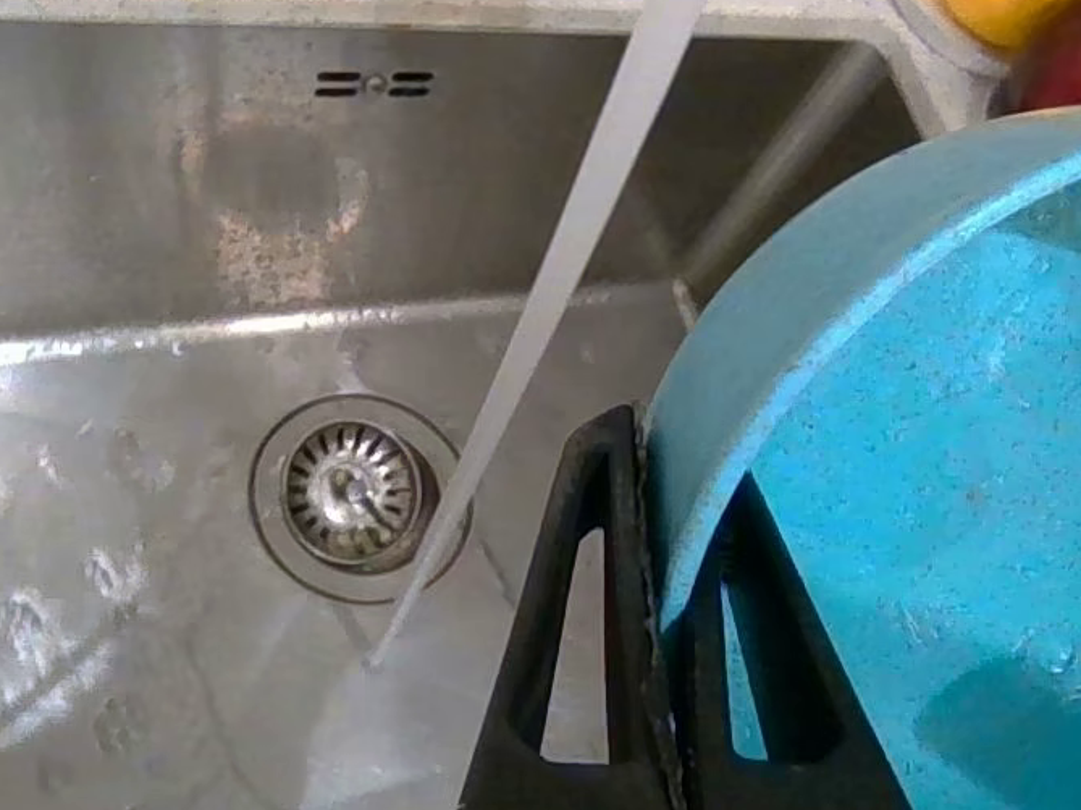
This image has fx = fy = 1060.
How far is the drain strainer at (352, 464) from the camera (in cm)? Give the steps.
Actual span ≈ 11.1 cm
Edge pixels: (305, 583), (380, 397)
Apparent span = √((380 - 305)² + (583 - 397)²) = 201 px
Distance = focal length × actual span / apparent span = 1060 × 11.1 / 201 = 58.5 cm
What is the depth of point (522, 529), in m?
0.587
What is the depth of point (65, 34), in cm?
35.4
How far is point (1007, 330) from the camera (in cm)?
16.8
